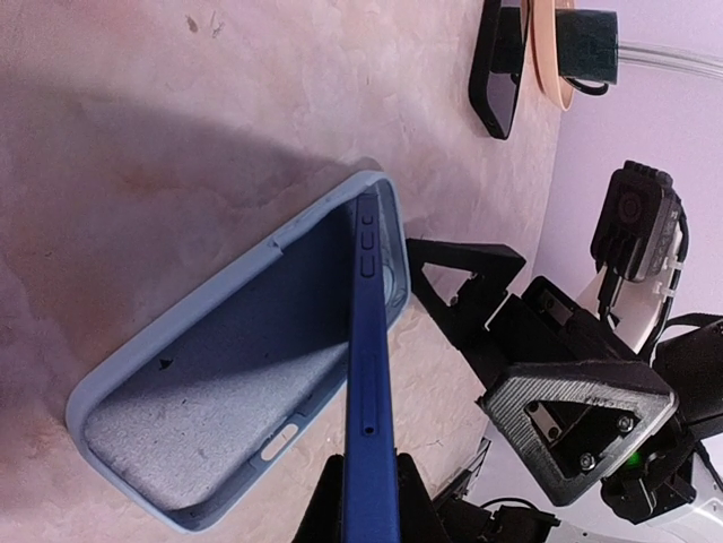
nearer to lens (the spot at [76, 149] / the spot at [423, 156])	The spot at [76, 149]
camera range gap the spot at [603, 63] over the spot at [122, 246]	24.1 cm
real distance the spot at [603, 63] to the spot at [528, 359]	34.1 cm
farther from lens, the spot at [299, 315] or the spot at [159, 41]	The spot at [299, 315]
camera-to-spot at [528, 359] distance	19.8 cm
